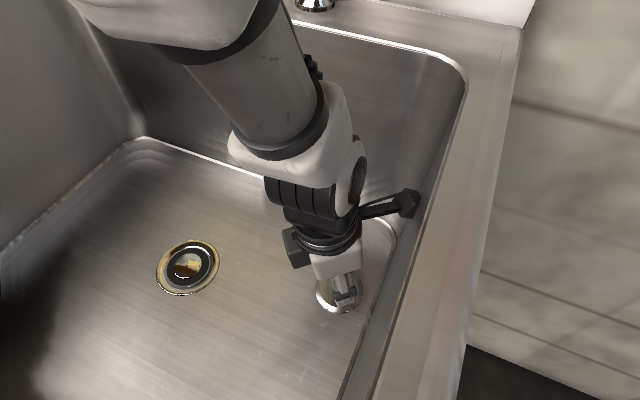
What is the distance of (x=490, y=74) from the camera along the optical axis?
331 millimetres

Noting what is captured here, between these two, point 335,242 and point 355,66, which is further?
point 355,66

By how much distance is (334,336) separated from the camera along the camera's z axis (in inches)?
18.11

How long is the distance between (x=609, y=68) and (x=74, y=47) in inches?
28.14

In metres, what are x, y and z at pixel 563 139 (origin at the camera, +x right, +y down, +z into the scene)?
(0.324, -0.081, 0.471)

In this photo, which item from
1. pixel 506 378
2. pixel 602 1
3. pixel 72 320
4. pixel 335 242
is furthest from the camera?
pixel 506 378

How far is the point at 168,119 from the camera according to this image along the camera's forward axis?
623 millimetres

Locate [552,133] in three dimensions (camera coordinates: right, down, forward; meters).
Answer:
(0.310, -0.089, 0.471)

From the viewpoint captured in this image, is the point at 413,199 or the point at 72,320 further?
the point at 72,320

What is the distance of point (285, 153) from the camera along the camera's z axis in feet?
0.643

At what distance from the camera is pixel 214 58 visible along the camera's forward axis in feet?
0.414

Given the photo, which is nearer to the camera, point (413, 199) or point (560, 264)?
point (413, 199)

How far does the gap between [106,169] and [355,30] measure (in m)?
0.511

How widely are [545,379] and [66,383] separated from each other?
1.129 m

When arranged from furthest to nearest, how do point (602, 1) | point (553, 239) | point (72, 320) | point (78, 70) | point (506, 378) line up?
1. point (506, 378)
2. point (553, 239)
3. point (78, 70)
4. point (72, 320)
5. point (602, 1)

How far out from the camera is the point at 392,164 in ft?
1.581

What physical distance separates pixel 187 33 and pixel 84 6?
0.036m

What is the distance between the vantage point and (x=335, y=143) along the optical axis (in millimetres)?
218

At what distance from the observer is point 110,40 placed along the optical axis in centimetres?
53.9

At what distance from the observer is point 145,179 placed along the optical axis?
2.044 ft

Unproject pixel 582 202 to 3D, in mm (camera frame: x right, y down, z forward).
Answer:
(394, 4, 530)

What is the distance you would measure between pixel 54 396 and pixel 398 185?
0.501 m

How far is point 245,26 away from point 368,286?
43.9 cm
